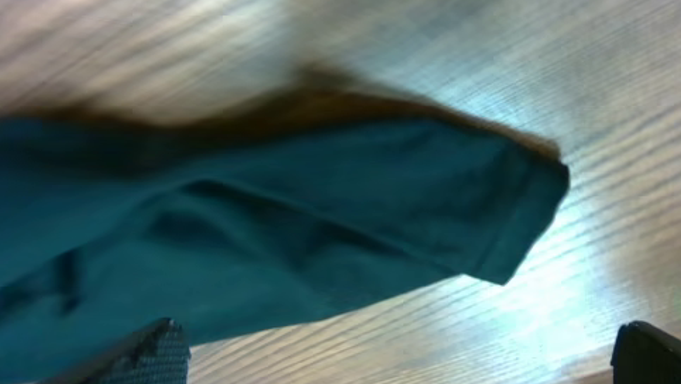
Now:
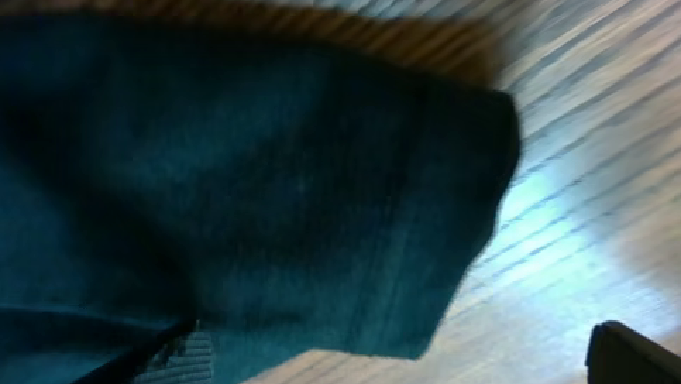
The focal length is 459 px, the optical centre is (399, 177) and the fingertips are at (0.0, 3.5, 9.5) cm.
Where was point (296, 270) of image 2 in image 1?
[467, 221]
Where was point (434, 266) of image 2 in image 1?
[523, 232]
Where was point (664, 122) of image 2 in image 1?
[633, 192]
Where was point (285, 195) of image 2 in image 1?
[472, 188]
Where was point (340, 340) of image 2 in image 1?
[473, 266]
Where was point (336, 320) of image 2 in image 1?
[475, 254]
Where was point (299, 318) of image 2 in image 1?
[458, 250]
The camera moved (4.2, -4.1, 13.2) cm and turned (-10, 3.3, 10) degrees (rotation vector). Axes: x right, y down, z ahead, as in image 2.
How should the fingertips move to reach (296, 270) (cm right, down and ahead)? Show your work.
Same point in image 1: (467, 221)
Lens distortion: small
Without the rotation = (467, 221) rotated by (10, -3.3, -10) degrees = (440, 131)
Shift in x = 440 − 296 = 144 px
Pixels from centre = 440 − 399 = 41 px
Depth = (focal length × move right − pixels from centre × move ahead) ÷ shift = (459 × 4.2 − 41 × 13.2) ÷ 144 = (1927.8 − 541.2) ÷ 144 = 1386.6 ÷ 144 = 9.6 cm
Right of the camera = (x − centre x) × depth ÷ focal length = (296 − 399) × 9.6 ÷ 459 = -2.2 cm
Down from the camera = (y − centre y) × depth ÷ focal length = (270 − 177) × 9.6 ÷ 459 = 1.9 cm
Offset = (right, down, depth) − fingertips = (-2.2, 1.9, 9.6) − (0.0, 3.5, 9.5) = (-2.2, -1.6, 0.1) cm
Between the fingers? maybe
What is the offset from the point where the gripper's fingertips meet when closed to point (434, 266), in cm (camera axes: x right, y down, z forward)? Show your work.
Same point in image 1: (523, 232)
Lens distortion: small
Without the rotation = (523, 232) rotated by (10, -3.3, -10) degrees = (496, 132)
Shift in y = 132 − 266 = -134 px
Pixels from centre = 132 − 177 = -45 px
Depth = (focal length × move down − pixels from centre × move ahead) ÷ shift = (459 × (-4.1) − (-45) × 13.2) ÷ (-134) = (-1881.9 − (-594)) ÷ (-134) = -1287.9 ÷ (-134) = 9.6 cm
Right of the camera = (x − centre x) × depth ÷ focal length = (434 − 399) × 9.6 ÷ 459 = 0.7 cm
Down from the camera = (y − centre y) × depth ÷ focal length = (266 − 177) × 9.6 ÷ 459 = 1.9 cm
Offset = (right, down, depth) − fingertips = (0.7, 1.9, 9.6) − (0.0, 3.5, 9.5) = (0.7, -1.6, 0.1) cm
Between the fingers? maybe
